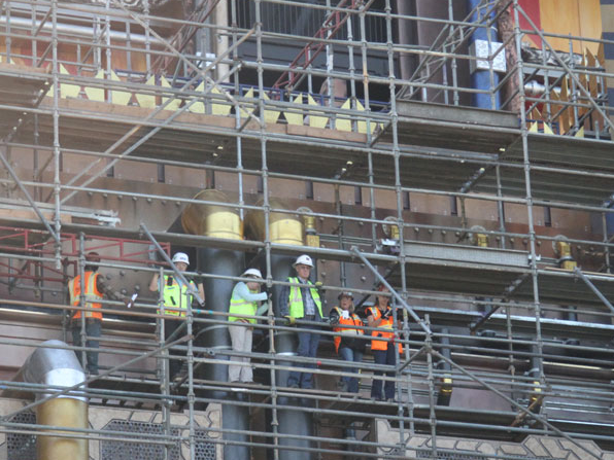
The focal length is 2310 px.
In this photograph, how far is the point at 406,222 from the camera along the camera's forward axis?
37.1 m

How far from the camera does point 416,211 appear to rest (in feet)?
124

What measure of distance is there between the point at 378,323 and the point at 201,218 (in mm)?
3019

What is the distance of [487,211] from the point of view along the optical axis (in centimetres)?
3846

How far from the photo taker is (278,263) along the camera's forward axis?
34.0 meters

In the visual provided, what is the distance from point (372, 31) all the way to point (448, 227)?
6.03 m

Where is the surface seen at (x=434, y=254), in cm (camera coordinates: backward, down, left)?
(-3465, 37, -191)

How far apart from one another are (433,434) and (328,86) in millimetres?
7356

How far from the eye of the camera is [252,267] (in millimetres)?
34551

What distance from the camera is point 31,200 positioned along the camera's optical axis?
104ft

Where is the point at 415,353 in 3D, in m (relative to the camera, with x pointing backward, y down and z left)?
(-32.58, 1.74, -1.53)

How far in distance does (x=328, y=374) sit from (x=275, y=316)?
120cm

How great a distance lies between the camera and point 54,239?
32268mm

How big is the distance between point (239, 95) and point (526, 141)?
452cm

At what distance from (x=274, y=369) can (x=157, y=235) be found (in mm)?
2588

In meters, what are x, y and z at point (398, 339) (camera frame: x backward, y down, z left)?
(-33.71, 1.59, -1.33)

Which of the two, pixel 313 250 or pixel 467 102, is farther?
pixel 467 102

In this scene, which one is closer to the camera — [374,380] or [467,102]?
[374,380]

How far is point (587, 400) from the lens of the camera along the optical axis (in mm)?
35602

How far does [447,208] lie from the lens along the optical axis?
38126 millimetres
